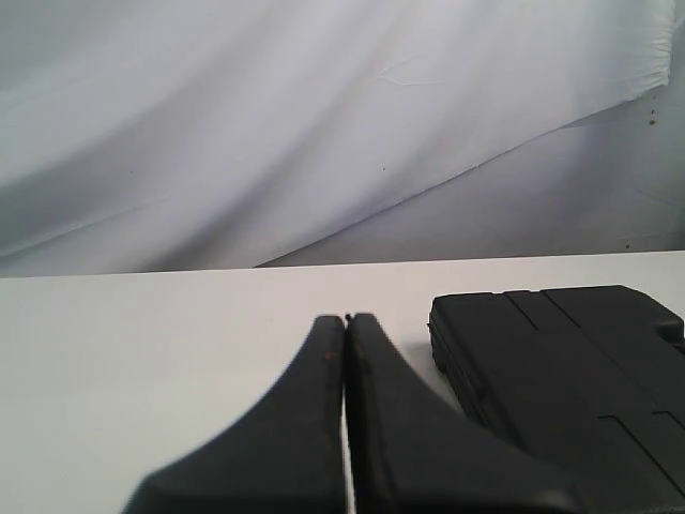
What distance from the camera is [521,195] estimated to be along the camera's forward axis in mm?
952

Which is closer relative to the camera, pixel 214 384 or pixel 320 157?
pixel 214 384

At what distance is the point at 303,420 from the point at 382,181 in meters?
0.835

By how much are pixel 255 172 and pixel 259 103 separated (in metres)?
0.111

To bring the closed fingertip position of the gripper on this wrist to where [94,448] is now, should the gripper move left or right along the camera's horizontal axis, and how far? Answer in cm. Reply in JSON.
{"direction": "left", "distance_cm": 18.5}

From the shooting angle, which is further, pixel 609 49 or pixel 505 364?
pixel 609 49

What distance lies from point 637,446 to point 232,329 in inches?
14.73

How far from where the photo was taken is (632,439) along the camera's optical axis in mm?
325

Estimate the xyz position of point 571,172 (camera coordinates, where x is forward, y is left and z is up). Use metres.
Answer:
(0.950, -0.413, 0.108)

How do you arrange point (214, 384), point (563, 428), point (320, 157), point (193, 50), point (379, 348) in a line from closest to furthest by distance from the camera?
1. point (379, 348)
2. point (563, 428)
3. point (214, 384)
4. point (193, 50)
5. point (320, 157)

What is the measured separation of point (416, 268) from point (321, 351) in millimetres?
609

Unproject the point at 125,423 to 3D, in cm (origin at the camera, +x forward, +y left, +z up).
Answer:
(42.2, 17.0, -15.1)

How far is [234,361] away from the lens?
0.497 meters

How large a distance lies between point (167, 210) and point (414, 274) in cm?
43.2

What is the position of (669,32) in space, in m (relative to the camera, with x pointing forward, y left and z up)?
(0.868, -0.537, 0.327)

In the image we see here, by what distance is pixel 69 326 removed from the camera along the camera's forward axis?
0.559 m

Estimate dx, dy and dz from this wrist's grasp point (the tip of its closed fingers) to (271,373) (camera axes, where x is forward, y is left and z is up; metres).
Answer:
(0.362, 0.065, -0.096)

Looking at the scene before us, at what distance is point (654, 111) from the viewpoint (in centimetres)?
92.4

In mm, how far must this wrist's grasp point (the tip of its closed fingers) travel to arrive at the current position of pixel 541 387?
298

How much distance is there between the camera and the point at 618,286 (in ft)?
1.705

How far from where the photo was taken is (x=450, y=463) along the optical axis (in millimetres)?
61

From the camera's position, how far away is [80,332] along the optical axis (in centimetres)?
54.8

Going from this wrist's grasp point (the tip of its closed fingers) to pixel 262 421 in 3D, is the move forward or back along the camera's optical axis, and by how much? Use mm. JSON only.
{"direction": "back", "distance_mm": 47}

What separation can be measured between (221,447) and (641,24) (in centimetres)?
100.6

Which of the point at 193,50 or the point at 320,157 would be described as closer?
the point at 193,50

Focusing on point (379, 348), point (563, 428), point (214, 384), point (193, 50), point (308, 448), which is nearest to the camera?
point (308, 448)

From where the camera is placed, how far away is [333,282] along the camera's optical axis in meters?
0.656
